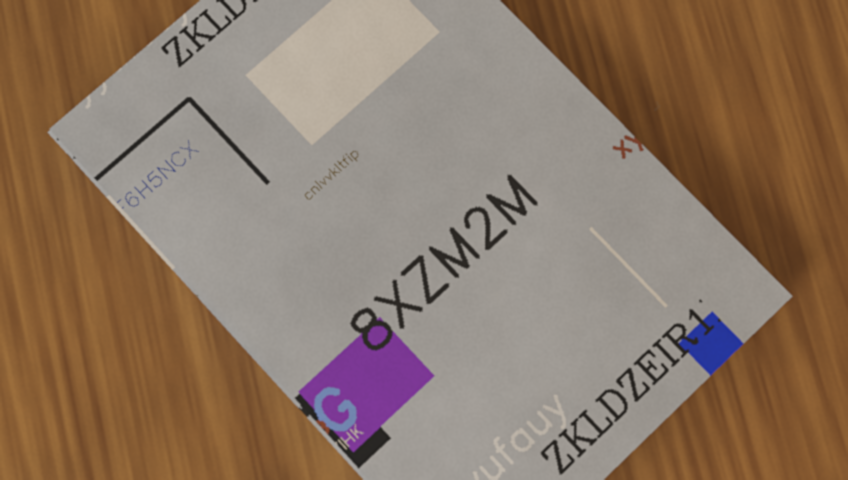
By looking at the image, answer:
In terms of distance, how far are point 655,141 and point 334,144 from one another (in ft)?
0.316

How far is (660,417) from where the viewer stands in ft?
1.230

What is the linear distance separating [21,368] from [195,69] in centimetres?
10.0

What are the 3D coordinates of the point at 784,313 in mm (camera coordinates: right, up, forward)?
(105, -21, 396)

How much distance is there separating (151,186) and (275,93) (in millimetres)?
44

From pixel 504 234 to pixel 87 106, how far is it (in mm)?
125

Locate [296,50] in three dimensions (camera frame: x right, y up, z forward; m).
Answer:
(-0.037, 0.055, 0.394)

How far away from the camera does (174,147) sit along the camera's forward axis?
388 millimetres

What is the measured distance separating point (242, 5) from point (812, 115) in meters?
0.173

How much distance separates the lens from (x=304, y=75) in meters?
0.392

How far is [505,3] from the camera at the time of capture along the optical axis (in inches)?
16.27

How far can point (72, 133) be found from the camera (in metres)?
0.388

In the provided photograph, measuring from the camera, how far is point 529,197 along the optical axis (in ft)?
1.268

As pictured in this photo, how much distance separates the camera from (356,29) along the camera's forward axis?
395mm

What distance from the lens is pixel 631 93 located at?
0.408m

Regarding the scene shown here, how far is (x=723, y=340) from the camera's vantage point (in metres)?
0.379

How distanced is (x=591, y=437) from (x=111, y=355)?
13.9 centimetres

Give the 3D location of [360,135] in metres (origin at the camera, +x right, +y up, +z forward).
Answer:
(-0.018, 0.030, 0.389)
